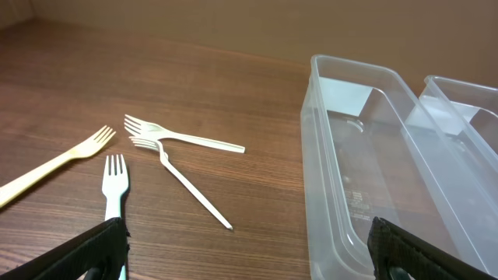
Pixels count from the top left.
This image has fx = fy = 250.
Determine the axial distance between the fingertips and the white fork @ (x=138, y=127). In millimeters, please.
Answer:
The white fork @ (x=138, y=127) is 248 mm ahead.
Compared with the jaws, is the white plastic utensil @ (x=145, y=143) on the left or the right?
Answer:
My answer: left.
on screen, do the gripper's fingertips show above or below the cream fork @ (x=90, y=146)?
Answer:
In the camera image, the gripper's fingertips are below the cream fork @ (x=90, y=146).
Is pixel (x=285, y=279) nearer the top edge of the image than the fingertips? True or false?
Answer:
False.
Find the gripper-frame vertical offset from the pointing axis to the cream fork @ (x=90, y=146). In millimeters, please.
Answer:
The up/down offset of the cream fork @ (x=90, y=146) from the tool axis, in the gripper frame, is 69 mm down.
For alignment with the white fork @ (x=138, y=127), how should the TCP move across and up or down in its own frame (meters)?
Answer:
To line the gripper up with the white fork @ (x=138, y=127) in its own frame, it should move 0.152 m left and 0.064 m down.
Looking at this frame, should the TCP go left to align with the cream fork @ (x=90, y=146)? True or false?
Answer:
true
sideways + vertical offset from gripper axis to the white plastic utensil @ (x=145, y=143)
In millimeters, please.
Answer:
The gripper should go 134 mm left and 74 mm down.
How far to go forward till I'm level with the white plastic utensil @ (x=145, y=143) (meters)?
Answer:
Approximately 0.220 m.
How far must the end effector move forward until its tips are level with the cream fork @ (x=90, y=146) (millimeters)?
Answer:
200 mm more.
